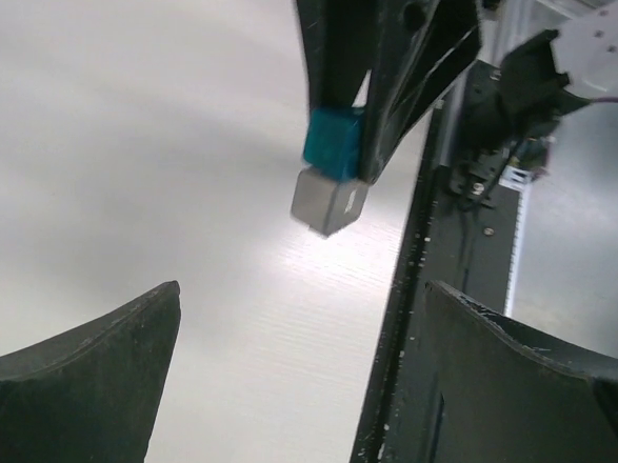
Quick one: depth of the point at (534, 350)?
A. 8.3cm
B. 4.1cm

A.

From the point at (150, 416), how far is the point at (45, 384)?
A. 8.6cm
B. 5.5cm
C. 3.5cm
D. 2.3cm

B.

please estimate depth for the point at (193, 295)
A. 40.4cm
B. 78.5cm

A.

